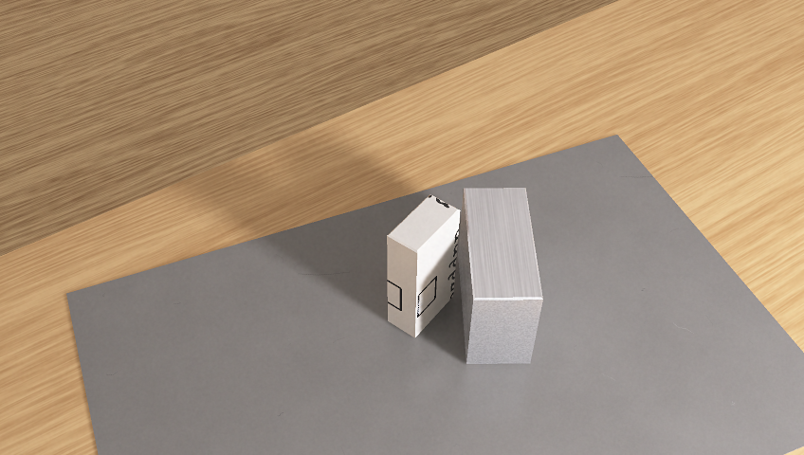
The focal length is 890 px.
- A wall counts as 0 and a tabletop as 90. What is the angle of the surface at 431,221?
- About 90°.
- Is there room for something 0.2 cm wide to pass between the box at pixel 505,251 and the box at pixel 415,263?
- Yes.
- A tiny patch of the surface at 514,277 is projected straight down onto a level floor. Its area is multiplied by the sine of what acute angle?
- About 90°.
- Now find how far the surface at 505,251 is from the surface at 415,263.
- About 4.5 cm.
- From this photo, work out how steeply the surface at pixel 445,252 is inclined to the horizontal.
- About 90°.
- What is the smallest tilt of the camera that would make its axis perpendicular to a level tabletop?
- About 42°.
